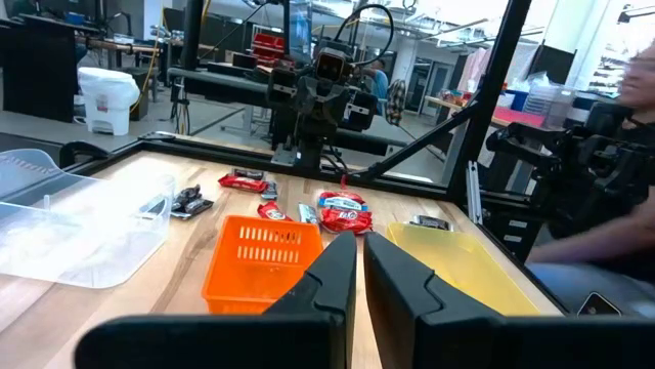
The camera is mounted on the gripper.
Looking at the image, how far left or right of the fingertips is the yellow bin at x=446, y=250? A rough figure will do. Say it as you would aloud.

right by one hundred fifty-three millimetres

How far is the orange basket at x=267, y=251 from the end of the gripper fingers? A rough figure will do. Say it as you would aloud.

three hundred twenty-three millimetres

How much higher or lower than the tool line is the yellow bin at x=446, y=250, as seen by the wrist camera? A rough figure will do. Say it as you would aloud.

down by one hundred eighty-eight millimetres

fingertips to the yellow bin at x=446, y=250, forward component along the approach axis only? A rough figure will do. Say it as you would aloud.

three hundred fourteen millimetres

